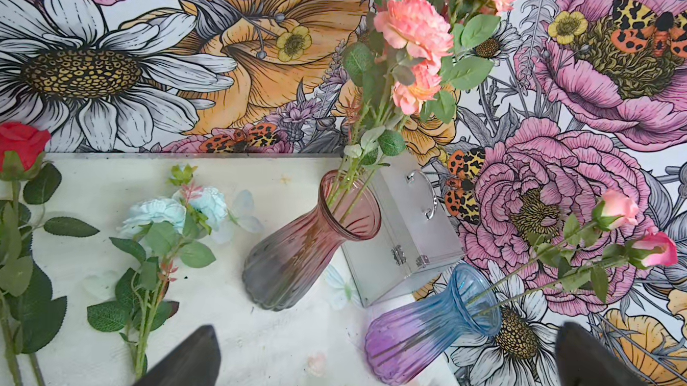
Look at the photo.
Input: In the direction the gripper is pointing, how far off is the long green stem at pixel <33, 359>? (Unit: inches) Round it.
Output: 6 in
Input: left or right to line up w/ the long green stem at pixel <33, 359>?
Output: left
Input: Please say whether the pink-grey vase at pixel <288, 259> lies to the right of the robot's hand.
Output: no
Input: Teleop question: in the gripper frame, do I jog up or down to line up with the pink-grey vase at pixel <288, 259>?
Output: down
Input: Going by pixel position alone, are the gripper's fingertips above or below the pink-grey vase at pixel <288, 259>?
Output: below
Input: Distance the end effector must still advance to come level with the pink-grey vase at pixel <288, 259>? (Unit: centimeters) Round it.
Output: 30 cm
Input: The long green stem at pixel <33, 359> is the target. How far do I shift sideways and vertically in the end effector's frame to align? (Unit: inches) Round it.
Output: left 14 in, down 9 in
